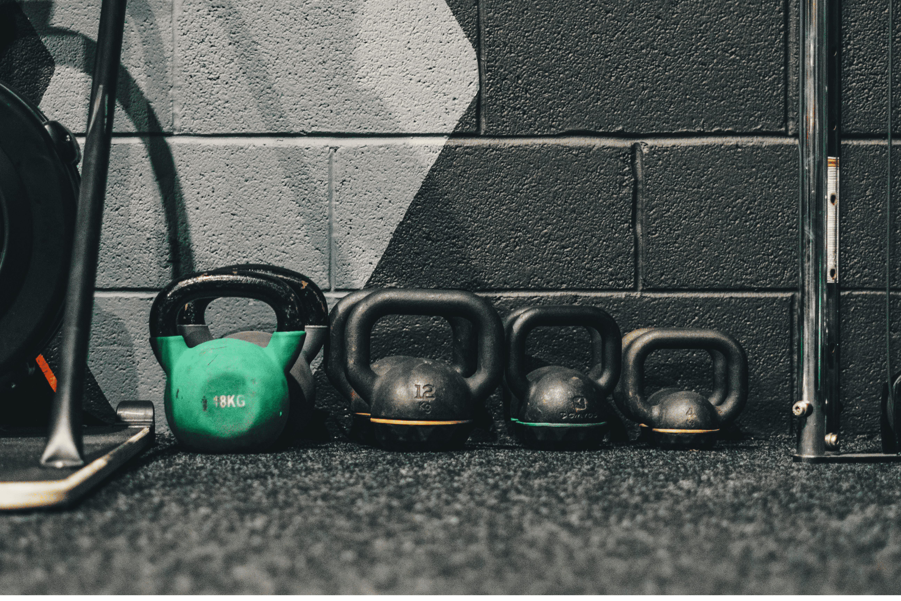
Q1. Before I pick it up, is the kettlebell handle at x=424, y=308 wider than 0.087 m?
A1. yes

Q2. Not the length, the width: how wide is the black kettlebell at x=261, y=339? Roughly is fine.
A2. Best guess: 0.2 m.

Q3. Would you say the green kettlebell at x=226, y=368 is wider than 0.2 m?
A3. no

